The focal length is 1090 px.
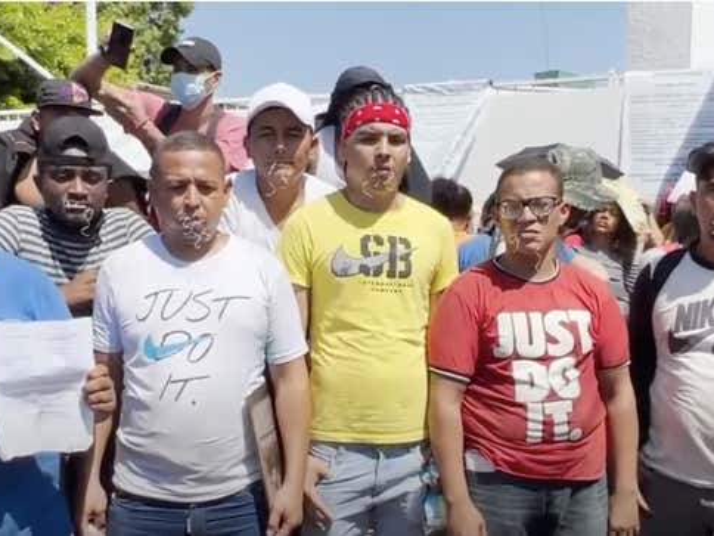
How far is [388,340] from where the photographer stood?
3305 millimetres

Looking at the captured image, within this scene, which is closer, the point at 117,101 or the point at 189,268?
the point at 189,268

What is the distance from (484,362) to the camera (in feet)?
10.8

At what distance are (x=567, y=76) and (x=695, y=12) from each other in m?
2.17

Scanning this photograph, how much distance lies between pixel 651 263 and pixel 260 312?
1399 mm

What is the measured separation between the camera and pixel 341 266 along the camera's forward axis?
3.32 m

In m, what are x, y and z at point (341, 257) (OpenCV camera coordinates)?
(-0.05, -0.03, 3.33)

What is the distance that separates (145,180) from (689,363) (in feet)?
6.79

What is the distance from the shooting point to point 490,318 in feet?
10.7

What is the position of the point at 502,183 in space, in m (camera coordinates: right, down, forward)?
(0.45, -0.26, 3.40)

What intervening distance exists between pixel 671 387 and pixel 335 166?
1.57 m

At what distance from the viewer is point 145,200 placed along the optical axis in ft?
14.0

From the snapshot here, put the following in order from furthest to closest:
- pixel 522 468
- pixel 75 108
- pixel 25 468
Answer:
1. pixel 75 108
2. pixel 522 468
3. pixel 25 468

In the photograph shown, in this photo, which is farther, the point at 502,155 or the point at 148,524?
the point at 502,155

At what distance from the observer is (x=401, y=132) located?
347cm

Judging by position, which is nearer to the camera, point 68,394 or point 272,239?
point 68,394

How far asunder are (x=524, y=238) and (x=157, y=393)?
118 centimetres

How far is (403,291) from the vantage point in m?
3.34

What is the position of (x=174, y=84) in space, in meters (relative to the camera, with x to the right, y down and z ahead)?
(-0.82, -0.82, 4.87)

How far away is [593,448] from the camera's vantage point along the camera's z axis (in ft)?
10.9

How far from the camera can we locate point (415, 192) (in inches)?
169

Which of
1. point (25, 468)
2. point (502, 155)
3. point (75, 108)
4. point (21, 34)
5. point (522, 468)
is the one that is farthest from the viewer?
point (21, 34)

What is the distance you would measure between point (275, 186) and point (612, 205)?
4.99 ft
